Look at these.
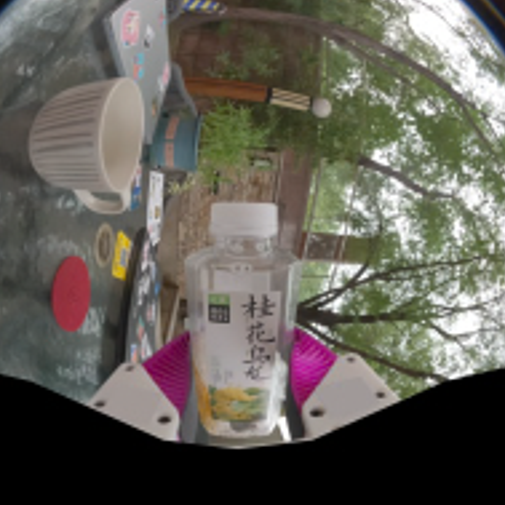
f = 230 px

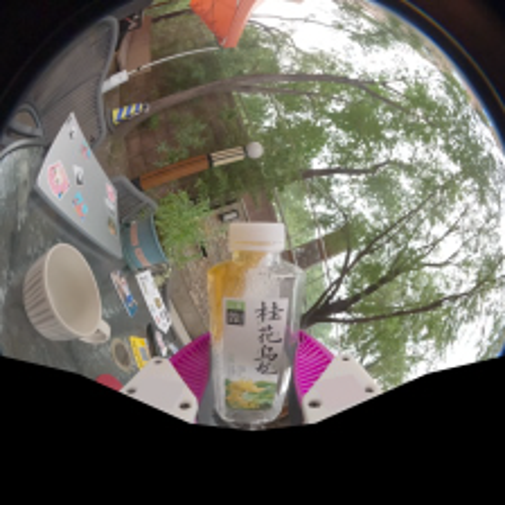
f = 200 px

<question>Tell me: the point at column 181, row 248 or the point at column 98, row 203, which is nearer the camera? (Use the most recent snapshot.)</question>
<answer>the point at column 98, row 203</answer>
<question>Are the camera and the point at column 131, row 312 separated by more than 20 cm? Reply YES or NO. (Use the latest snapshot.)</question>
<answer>YES</answer>
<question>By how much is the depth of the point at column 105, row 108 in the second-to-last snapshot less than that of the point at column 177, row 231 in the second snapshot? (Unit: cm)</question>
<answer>40.4 cm</answer>
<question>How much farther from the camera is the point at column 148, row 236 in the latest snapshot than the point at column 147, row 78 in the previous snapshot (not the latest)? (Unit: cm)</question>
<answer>14.9 cm</answer>
